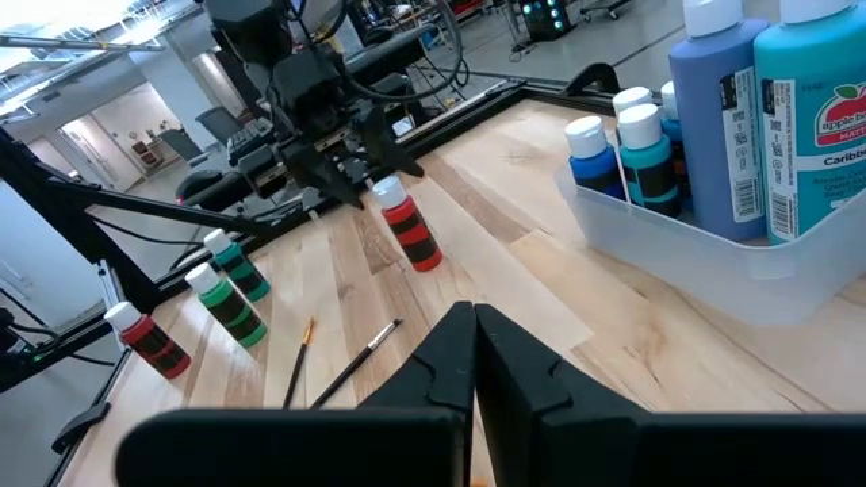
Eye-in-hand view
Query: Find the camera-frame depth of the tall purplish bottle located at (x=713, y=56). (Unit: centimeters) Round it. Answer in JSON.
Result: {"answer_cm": 24}
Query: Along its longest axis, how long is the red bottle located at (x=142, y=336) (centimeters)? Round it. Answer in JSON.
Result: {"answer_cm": 10}
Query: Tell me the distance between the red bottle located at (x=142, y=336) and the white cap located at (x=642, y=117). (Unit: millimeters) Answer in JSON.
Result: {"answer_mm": 523}
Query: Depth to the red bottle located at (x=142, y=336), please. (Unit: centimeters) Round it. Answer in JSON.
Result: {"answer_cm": 47}
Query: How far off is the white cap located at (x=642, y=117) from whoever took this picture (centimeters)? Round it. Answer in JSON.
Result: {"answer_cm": 30}
